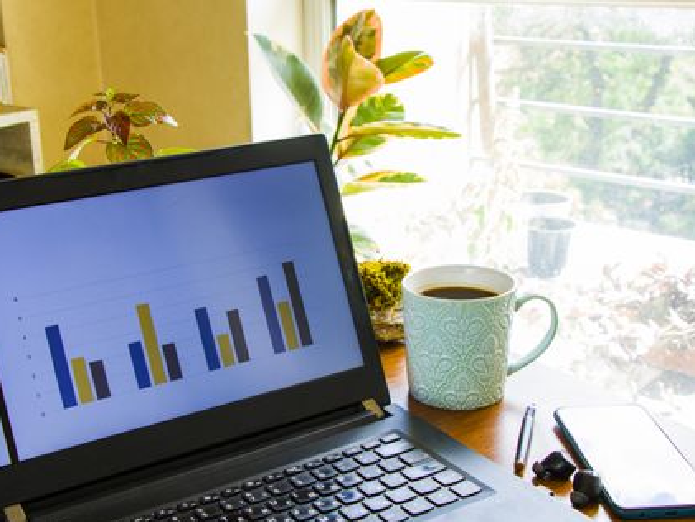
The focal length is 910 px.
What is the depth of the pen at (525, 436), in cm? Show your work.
Edges: (532, 404), (518, 475)
Actual size across the view ≈ 6.8 cm
Size in pixels = √((532 - 518)² + (475 - 404)²) = 72 px
Depth = focal length · actual size / size in pixels = 910 · 6.8 / 72 = 85.9 cm
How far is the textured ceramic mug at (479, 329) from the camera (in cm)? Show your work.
Edges: (403, 331), (557, 331)
Actual size across the view ≈ 15.4 cm
Size in pixels = 557 - 403 = 154 px
Depth = focal length · actual size / size in pixels = 910 · 15.4 / 154 = 91.0 cm
